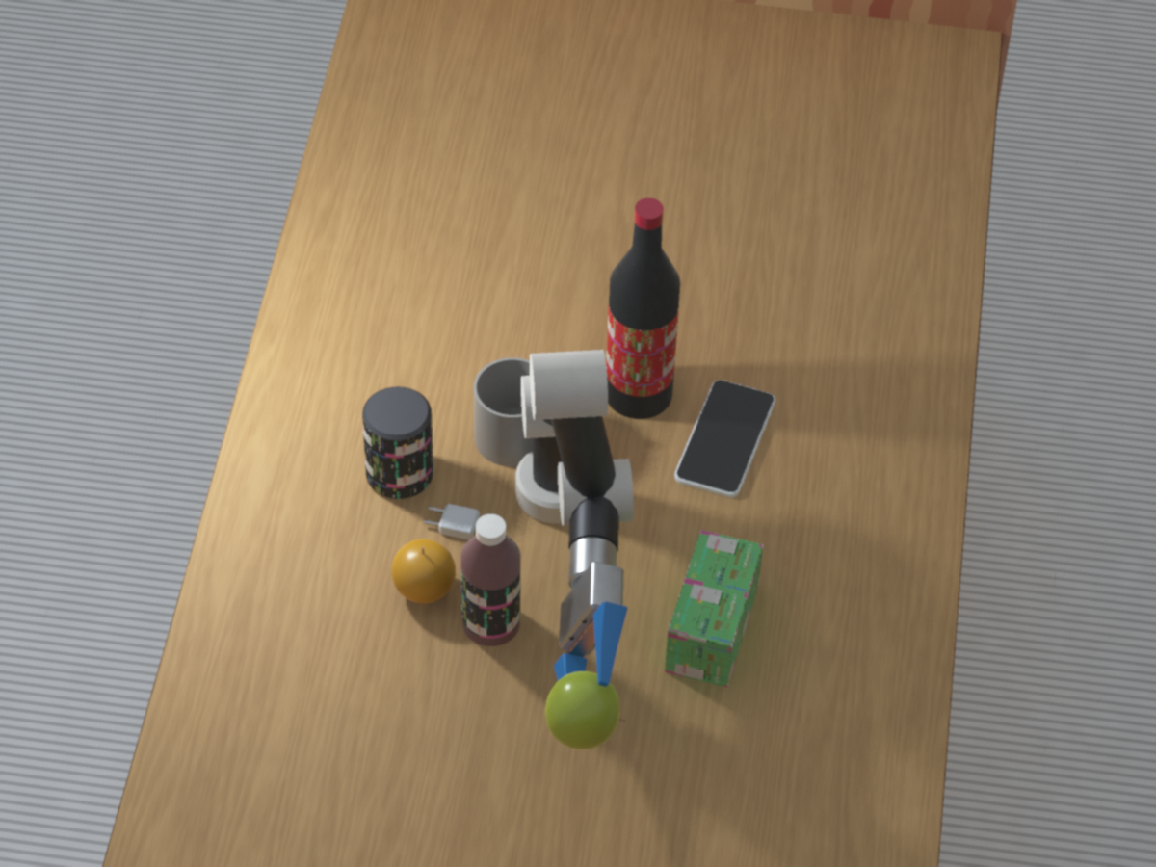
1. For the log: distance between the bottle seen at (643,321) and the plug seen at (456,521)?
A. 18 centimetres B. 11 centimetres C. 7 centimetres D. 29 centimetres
D
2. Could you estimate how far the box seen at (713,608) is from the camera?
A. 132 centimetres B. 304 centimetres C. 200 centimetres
B
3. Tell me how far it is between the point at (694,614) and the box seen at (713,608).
2 centimetres.
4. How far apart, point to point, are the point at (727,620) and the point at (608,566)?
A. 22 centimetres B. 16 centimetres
B
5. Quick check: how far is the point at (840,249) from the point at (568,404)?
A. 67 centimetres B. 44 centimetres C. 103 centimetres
A
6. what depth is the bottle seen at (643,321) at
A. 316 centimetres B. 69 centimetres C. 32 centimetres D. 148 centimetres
A
